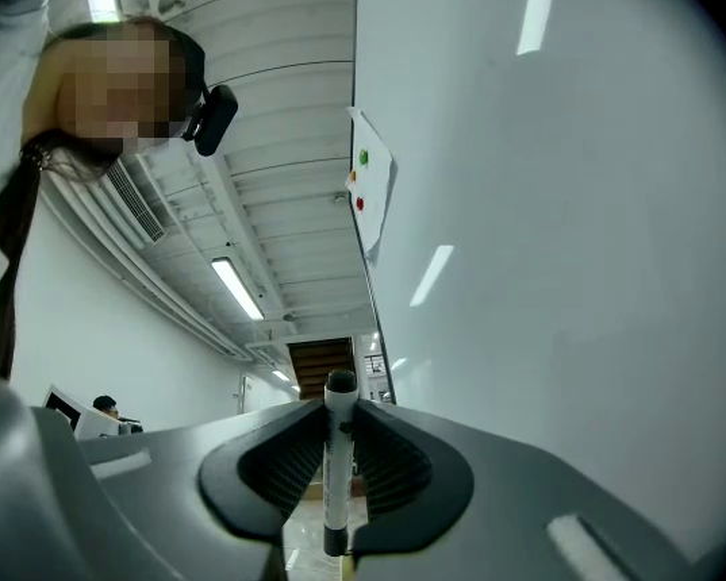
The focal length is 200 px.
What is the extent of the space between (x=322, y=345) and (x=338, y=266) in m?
1.817

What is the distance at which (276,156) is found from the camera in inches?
45.00

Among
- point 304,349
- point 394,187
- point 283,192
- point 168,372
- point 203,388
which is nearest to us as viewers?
point 394,187

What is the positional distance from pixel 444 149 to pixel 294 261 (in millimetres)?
1994

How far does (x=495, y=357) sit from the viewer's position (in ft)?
0.308

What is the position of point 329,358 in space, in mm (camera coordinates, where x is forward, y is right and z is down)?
(3459, -595, 1216)

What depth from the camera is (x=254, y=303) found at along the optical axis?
1.952 meters

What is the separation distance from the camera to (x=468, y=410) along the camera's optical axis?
4.54 inches

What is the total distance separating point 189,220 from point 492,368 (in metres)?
2.006

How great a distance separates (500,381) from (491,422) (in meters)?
0.027

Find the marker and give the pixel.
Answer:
(335,500)

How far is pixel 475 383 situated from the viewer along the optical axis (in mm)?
110

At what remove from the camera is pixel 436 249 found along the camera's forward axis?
149mm

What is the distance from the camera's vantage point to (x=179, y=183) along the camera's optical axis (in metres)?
1.047

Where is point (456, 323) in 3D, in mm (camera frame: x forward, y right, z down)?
(132, 64, 22)

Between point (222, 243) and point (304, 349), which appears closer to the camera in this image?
point (222, 243)

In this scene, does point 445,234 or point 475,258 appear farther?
point 445,234

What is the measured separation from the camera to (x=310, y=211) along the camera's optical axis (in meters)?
1.545
